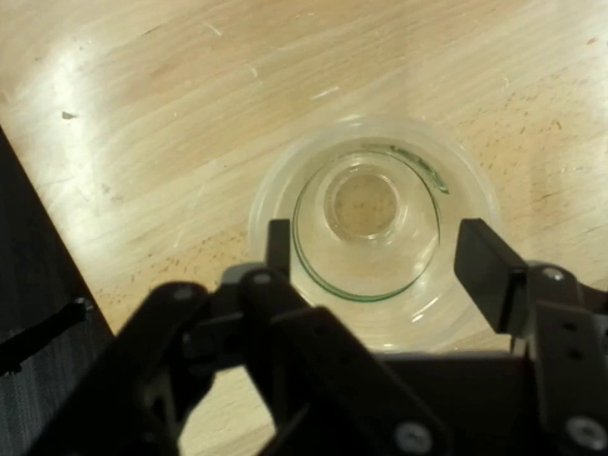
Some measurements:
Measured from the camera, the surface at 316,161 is 0.268 m away.
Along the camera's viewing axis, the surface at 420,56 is 0.263 m out.
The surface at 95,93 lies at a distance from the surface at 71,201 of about 0.068 m.
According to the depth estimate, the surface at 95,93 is 0.280 m from the camera.
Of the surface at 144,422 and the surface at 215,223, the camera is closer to the surface at 144,422.
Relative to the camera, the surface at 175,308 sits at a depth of 0.108 m.
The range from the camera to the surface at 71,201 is 0.286 m.
